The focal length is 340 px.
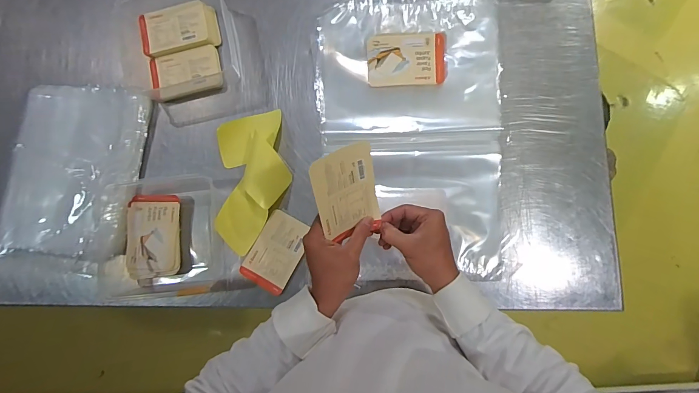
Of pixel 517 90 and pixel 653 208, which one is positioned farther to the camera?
pixel 653 208

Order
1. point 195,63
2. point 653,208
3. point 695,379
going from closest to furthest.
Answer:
point 195,63, point 695,379, point 653,208

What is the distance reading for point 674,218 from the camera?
1382 millimetres

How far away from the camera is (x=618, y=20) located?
61.40 inches

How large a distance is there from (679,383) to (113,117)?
1.924 m

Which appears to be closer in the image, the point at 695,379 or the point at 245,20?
the point at 245,20

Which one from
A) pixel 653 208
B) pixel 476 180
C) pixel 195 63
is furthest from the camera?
pixel 653 208

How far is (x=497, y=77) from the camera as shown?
599 mm

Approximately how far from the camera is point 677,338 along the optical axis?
1.302 metres

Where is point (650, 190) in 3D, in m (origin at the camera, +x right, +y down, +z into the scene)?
(1.249, -0.026, 1.422)

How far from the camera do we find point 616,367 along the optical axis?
4.426ft

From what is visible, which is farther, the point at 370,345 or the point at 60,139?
the point at 60,139

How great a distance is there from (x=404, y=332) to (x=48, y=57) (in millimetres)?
850

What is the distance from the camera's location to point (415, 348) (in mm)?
367

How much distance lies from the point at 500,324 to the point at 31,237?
2.495 feet

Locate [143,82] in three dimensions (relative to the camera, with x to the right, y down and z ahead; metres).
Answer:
(-0.384, -0.213, 0.640)

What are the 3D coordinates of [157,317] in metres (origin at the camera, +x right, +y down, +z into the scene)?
(-0.870, 0.548, 1.554)

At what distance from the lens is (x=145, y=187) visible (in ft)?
2.067

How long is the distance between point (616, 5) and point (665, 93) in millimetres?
478

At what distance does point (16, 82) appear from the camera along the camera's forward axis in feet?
2.220

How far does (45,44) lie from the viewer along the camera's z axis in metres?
0.688

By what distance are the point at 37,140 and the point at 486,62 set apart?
2.691 ft

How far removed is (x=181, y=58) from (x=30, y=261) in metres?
0.463
